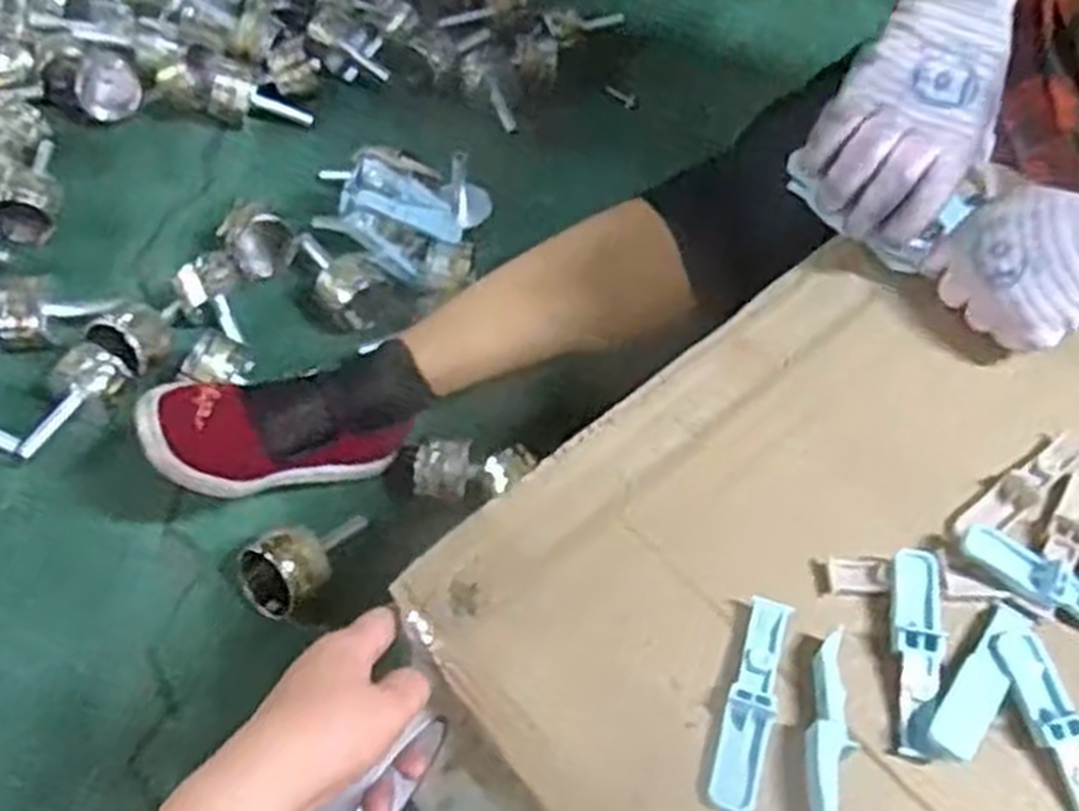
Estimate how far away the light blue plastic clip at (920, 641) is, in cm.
48.5
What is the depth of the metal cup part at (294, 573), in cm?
77.7
